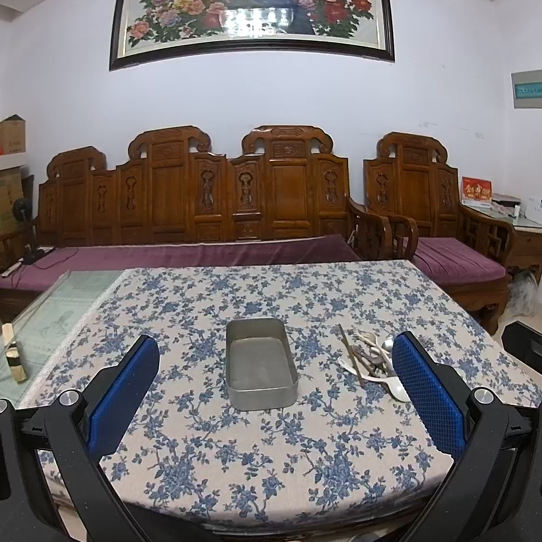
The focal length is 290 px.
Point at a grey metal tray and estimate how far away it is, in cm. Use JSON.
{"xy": [261, 374], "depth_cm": 52.5}
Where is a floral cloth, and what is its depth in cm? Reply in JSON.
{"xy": [350, 453], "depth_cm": 35.2}
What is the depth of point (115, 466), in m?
0.300
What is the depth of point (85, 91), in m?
1.377
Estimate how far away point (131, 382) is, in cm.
8.7
